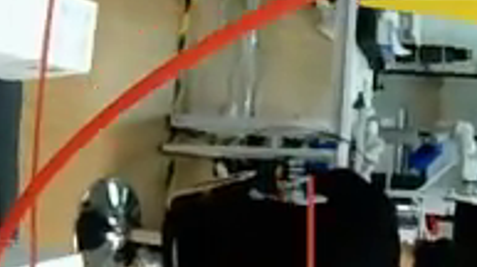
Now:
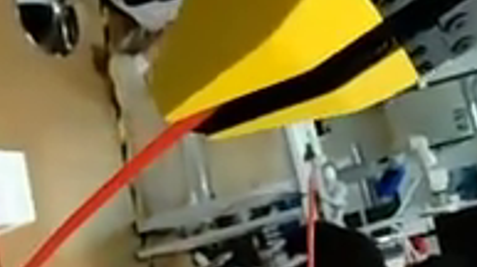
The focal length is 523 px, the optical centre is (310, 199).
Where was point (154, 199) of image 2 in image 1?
[196, 98]
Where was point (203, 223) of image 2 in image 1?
[235, 137]
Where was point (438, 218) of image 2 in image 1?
[460, 206]
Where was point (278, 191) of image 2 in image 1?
[316, 128]
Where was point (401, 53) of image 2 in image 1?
out of view
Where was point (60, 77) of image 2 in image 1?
out of view
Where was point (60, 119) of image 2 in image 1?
out of view
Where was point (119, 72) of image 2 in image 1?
out of view
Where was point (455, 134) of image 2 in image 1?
out of view
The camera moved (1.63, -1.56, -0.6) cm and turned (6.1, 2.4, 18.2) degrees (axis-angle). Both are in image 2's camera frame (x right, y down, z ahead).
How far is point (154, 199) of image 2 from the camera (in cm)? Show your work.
Same point in image 1: (196, 98)
Lens distortion: small
With the camera's turn undone = (196, 98) rotated by (-6.1, -2.4, -18.2) degrees = (157, 197)
Shift in x = 157 − 154 = 3 px, too small to triangulate
Depth by eye ≈ 226.3 cm
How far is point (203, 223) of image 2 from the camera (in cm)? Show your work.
Same point in image 1: (235, 137)
Lens distortion: small
With the camera's turn undone = (235, 137) rotated by (-6.1, -2.4, -18.2) degrees = (206, 222)
Shift in x = 206 − 203 = 3 px, too small to triangulate
Depth by eye ≈ 209.7 cm
